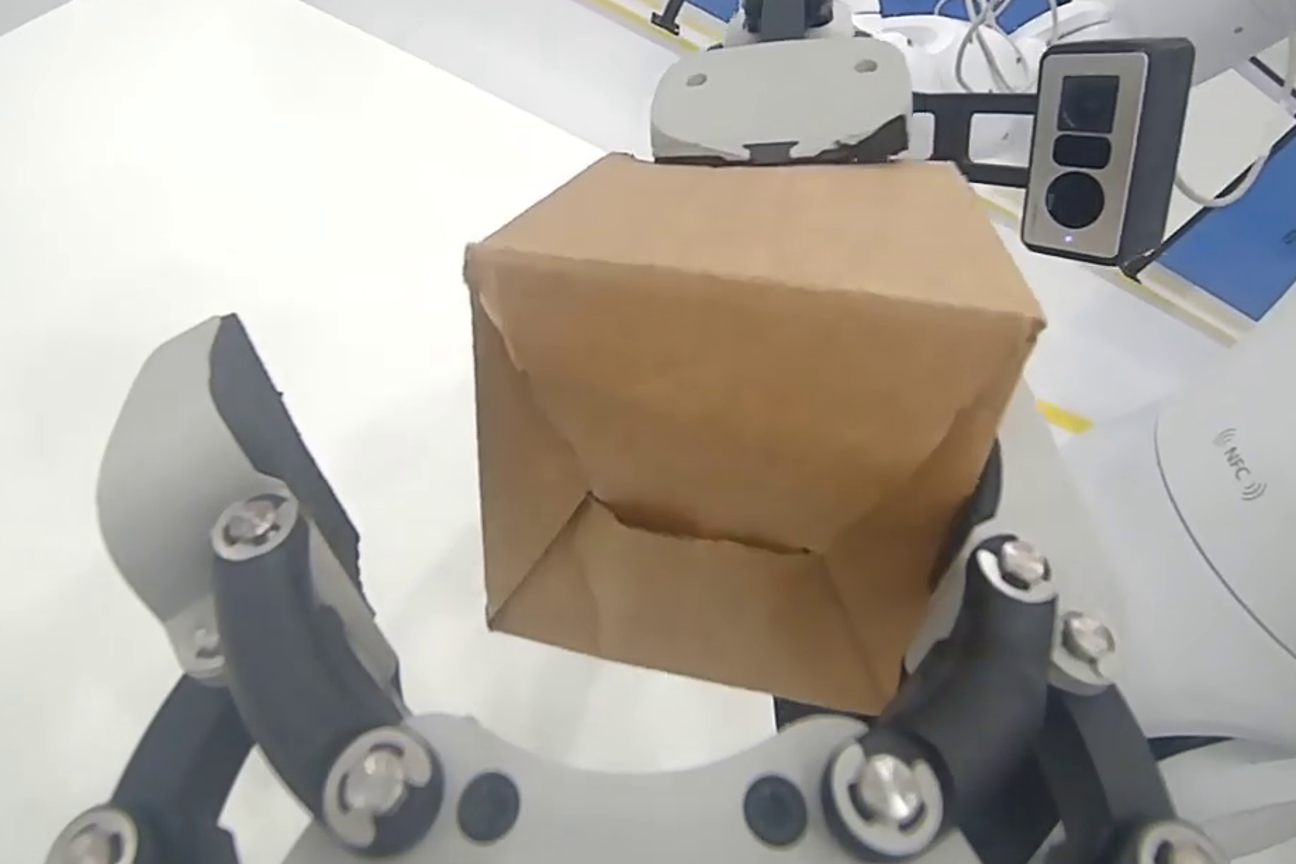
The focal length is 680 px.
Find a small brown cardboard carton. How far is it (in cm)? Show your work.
Position in the image: (742, 386)
Edges: (478, 428), (994, 440)
Span in the image = sqrt((994 - 478)**2 + (440 - 428)**2) = 516 px
Physical span ~ 8.5 cm
Depth = focal length * physical span / span in the image = 680 * 8.5 / 516 = 11.2 cm
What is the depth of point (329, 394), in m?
0.382
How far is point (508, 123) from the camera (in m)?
0.677
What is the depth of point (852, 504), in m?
0.111
